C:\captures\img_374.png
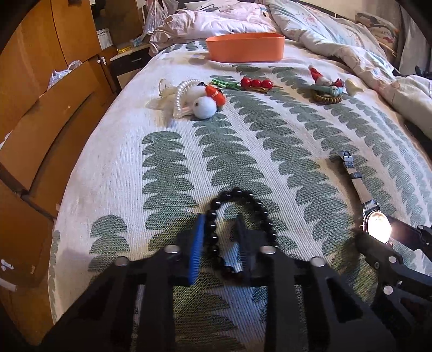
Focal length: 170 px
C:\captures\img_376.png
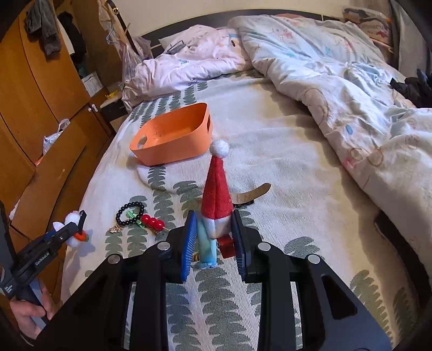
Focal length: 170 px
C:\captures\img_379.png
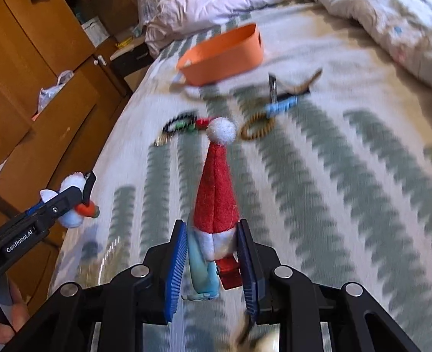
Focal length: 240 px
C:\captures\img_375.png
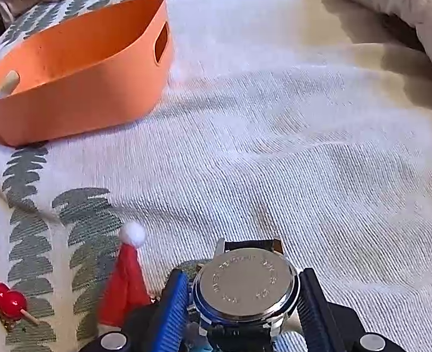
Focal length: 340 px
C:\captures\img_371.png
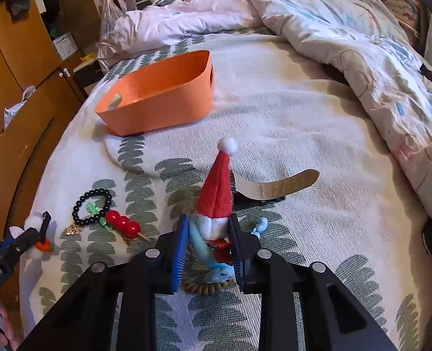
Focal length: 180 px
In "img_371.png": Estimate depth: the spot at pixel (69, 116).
Around 101.0 centimeters.
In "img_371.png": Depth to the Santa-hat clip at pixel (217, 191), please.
Around 11.3 centimeters.
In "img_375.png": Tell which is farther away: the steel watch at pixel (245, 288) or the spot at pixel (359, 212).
The spot at pixel (359, 212).
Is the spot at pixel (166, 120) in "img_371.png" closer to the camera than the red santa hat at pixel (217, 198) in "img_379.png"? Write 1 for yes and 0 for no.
0
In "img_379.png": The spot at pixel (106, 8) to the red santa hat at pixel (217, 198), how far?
Around 202.3 centimeters.
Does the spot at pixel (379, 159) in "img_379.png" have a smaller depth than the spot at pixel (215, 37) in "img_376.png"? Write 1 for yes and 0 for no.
1
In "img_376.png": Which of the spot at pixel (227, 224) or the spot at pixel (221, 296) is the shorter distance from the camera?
The spot at pixel (227, 224).
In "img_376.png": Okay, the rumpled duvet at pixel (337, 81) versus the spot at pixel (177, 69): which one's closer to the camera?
The rumpled duvet at pixel (337, 81).
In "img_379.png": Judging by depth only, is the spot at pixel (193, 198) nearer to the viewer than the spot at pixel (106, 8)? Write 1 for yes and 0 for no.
1
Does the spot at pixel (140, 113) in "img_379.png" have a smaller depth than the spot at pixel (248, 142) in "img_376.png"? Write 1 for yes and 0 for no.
0
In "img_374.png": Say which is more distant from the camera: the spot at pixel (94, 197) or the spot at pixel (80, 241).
The spot at pixel (94, 197).
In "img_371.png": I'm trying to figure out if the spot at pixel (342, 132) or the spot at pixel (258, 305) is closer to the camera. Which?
The spot at pixel (258, 305).
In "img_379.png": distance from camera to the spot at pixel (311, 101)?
Around 32.4 centimeters.
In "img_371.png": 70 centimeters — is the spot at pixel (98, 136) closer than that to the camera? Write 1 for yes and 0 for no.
1
